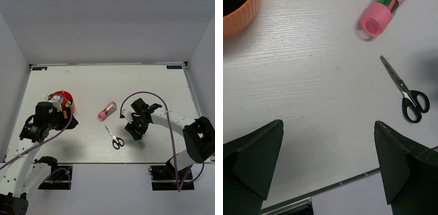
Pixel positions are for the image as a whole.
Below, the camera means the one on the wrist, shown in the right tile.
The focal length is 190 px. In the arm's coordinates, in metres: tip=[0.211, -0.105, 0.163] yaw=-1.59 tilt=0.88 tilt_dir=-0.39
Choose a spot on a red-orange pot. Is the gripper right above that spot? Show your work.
Red-orange pot: pixel (224, 21)
Spot straight below the gripper: (292, 106)
Offset right in the image ~ -0.078 m
Offset up in the image ~ 0.091 m
Image right, in the arm's axes = (cos(yaw), sin(yaw)) = (cos(-1.59), sin(-1.59)) = (-0.019, -1.000)
Image up, in the arm's axes = (-sin(yaw), cos(yaw)) = (1.000, -0.019)
Move = offset right * image right + offset up * image up = -0.078 * (-0.019, -1.000) + 0.091 * (1.000, -0.019) = (0.092, 0.076) m
Goal = tip + move = (0.211, -0.105) + (0.092, 0.076) = (0.303, -0.029) m
Distance to move = sqrt(0.092**2 + 0.076**2) = 0.119 m
Lined up (within 0.02 m)? 0.119 >= 0.02, so no
